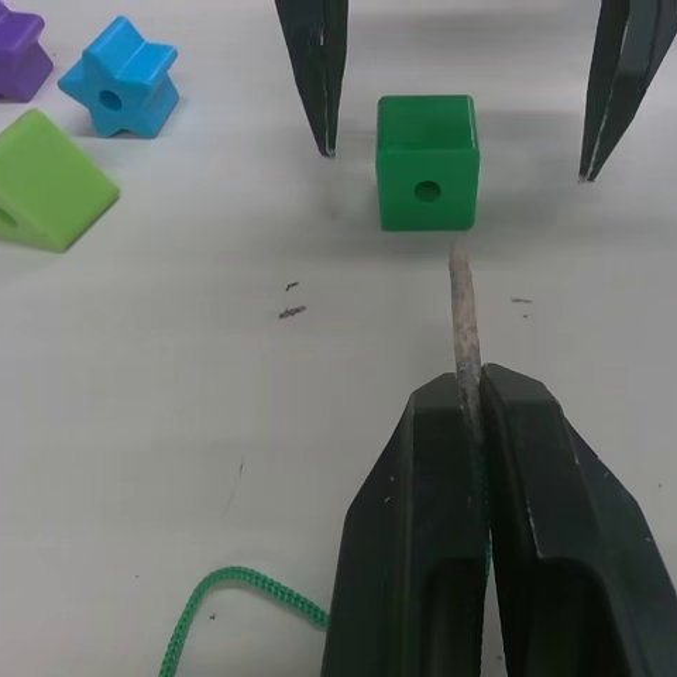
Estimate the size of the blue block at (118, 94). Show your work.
Actual span ≈ 3.9 cm
Edge pixels: (93, 126), (161, 43)
Span in the image = √((161 - 93)² + (126 - 43)²) = 107 px
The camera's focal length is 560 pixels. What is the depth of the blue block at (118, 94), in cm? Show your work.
Distance from the camera = focal length × actual span / span in the image = 560 × 3.9 / 107 = 20.4 cm
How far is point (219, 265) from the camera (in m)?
0.16
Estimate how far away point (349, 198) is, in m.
0.18
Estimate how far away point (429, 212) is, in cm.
16.5
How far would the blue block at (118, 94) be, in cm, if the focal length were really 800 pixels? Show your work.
Distance from the camera = focal length × actual span / span in the image = 800 × 3.9 / 107 = 29.2 cm
